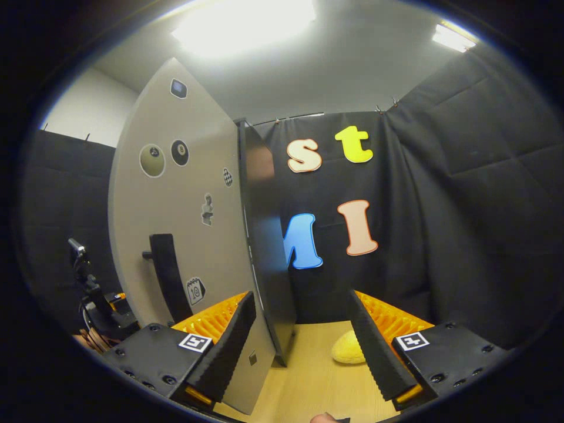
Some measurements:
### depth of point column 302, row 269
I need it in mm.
approx. 828 mm

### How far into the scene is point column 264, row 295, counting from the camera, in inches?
approx. 16.8 in

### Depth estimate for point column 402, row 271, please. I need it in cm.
approx. 70.8 cm

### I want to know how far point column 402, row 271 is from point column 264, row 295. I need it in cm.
approx. 67.1 cm

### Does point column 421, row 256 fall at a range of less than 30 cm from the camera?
nope

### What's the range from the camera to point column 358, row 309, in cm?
approx. 10.3 cm

